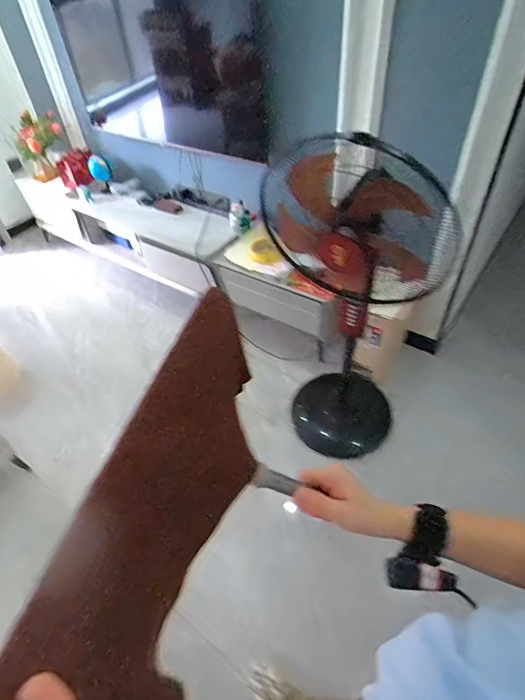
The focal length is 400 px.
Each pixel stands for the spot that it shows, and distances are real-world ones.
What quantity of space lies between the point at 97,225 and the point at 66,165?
0.329m

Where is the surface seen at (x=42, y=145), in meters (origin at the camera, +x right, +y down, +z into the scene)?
(-1.225, -1.137, 2.247)

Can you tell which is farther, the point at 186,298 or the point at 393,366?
the point at 186,298

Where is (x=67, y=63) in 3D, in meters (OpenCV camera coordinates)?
(-0.994, -1.457, 2.052)

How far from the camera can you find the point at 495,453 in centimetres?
134.4

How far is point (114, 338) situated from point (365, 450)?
4.357ft

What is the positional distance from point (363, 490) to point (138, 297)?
2125mm

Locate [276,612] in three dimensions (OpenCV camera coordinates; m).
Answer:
(0.040, 0.754, 1.159)

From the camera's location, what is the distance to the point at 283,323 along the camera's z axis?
1.852m

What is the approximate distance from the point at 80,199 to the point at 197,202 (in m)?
0.662

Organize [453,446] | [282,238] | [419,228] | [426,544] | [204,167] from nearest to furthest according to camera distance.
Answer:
[426,544], [419,228], [282,238], [453,446], [204,167]

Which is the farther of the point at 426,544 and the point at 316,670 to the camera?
the point at 316,670

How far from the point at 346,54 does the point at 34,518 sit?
2.009 meters

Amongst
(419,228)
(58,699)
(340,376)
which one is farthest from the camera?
(340,376)

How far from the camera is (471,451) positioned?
1.410m

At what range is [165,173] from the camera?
216.2 cm

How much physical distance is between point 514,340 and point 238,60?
1814mm

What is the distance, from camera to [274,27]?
1.621 meters

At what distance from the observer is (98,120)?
2.361 m

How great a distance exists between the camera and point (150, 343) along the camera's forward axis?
6.647 ft

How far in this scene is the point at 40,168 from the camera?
233.0cm

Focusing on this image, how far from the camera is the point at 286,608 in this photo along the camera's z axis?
1.161 meters

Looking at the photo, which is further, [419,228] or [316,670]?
[316,670]
